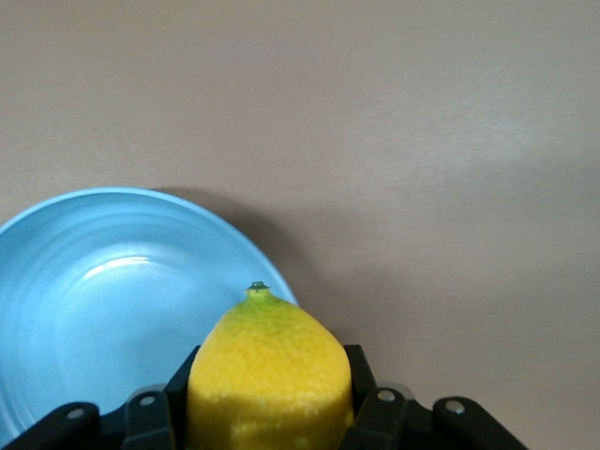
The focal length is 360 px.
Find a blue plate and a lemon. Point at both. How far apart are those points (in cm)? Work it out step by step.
Blue plate: at (119, 277), depth ~ 19.7 cm
Lemon: at (269, 380), depth ~ 10.5 cm
Difference in the image plane ~ 9.2 cm
Depth difference = 19.7 - 10.5 = 9.2 cm
Straight-line distance = sqrt(difference in the image plane**2 + depth difference**2) = sqrt(9.2**2 + 9.2**2) = 13.0 cm
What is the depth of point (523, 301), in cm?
19.8
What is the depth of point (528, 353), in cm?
20.0
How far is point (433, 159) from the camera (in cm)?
19.4
